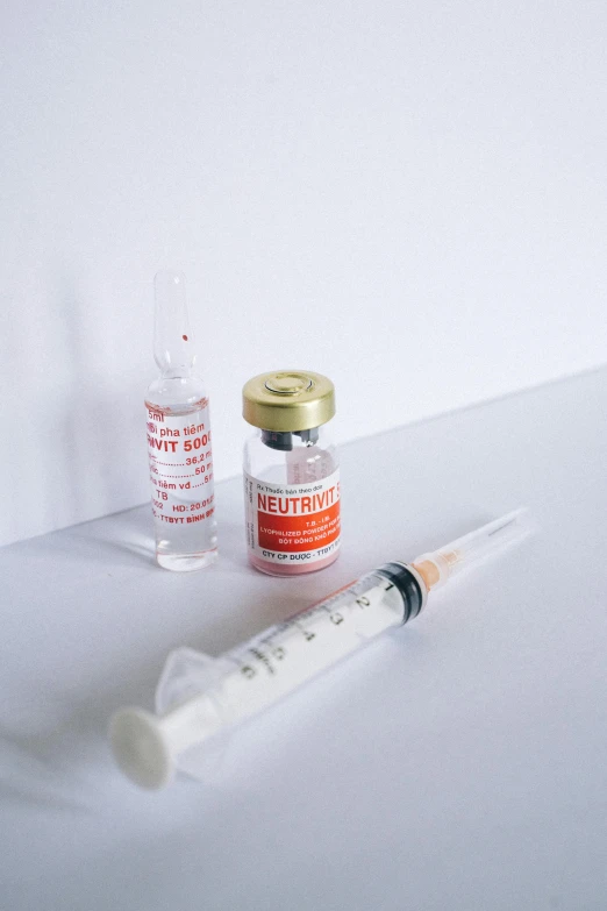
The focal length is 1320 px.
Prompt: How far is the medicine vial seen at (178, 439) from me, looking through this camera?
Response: 30.9 cm

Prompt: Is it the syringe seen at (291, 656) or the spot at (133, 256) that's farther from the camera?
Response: the spot at (133, 256)

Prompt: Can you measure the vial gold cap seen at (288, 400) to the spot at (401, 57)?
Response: 10.8 cm

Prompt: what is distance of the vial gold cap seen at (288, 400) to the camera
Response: 30.2 cm

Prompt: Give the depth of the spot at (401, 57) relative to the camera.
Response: 34.9 cm

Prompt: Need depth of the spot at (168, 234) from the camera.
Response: 32.8 cm

